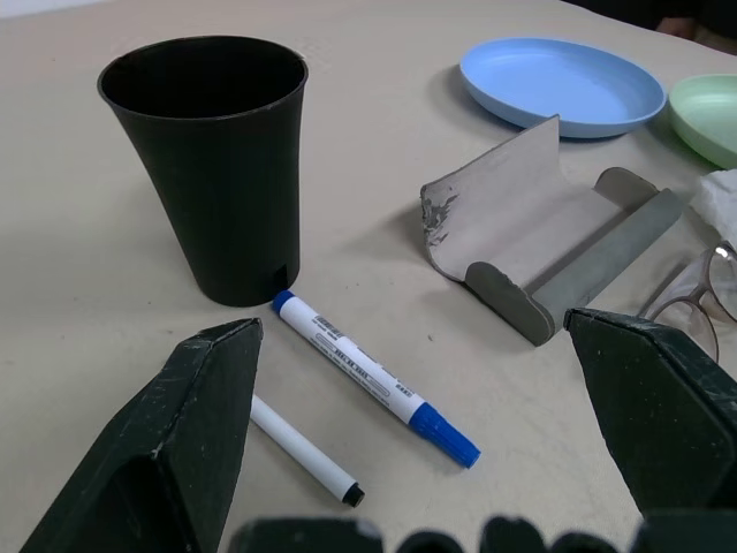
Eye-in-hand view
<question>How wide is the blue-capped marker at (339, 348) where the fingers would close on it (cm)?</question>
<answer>Approximately 1.2 cm.</answer>
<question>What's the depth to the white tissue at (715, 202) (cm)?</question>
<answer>Approximately 29.8 cm.</answer>
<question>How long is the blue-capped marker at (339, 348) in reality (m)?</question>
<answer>Approximately 0.121 m.</answer>
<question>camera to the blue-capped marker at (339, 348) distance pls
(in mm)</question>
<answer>Approximately 211 mm.</answer>
